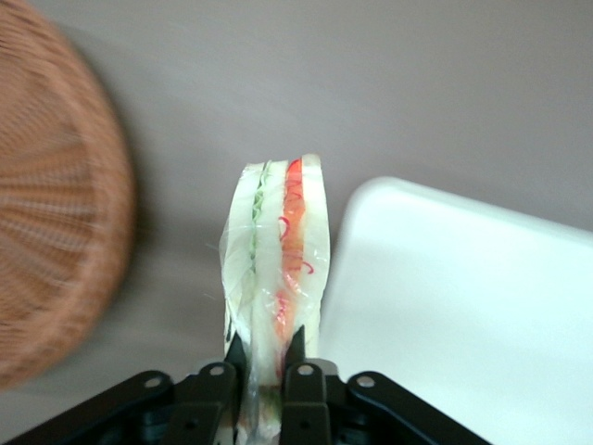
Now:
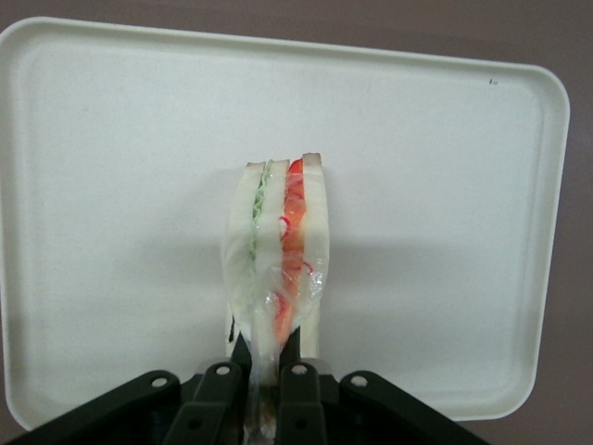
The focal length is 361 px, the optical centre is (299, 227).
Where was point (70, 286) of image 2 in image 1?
[345, 359]
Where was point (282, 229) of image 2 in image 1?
moved
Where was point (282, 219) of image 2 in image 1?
moved
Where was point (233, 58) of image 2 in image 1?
[506, 222]
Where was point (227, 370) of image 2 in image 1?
on the gripper
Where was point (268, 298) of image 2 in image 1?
moved
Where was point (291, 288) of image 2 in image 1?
moved
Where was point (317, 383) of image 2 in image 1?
on the gripper
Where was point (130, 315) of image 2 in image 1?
hidden
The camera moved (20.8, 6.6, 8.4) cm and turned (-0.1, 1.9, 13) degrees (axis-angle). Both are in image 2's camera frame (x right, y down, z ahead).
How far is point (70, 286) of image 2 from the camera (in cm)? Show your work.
In image 1: (345, 359)
Lens distortion: small
Corrected for the turn = (345, 359) rotated by (0.1, -1.9, -13) degrees = (361, 345)
Shift in x = 361 − 70 = 291 px
Pixels from centre = 361 − 299 = 62 px
Depth = (focal length × move right − pixels from centre × move ahead) / shift = (361 × 20.8 − 62 × 8.4) / 291 = (7508.8 − 520.8) / 291 = 6988 / 291 = 24.0 cm
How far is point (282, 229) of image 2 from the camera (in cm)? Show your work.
In image 1: it moved, so can't triangulate
Depth ≈ 15.0 cm
